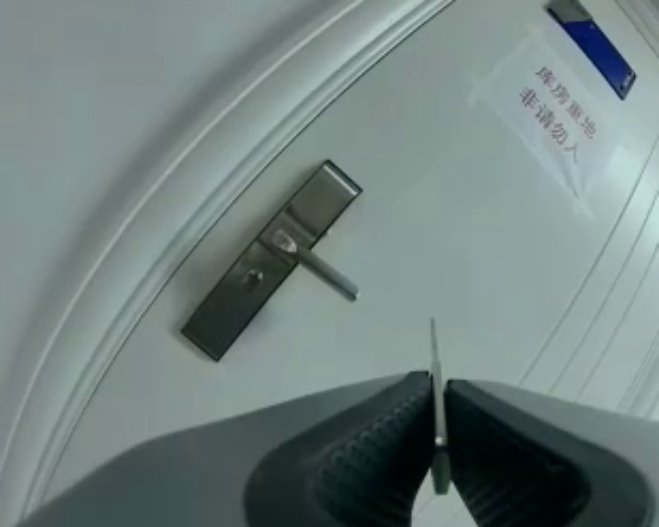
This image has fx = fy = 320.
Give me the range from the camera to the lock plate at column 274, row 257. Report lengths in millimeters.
346 mm.

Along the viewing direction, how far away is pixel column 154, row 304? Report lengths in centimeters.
35.8 cm.

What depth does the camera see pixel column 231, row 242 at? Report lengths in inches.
13.8 in.

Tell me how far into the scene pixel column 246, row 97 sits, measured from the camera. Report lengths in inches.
13.5 in.

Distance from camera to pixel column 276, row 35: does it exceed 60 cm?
No.

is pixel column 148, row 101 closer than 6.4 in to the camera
No.

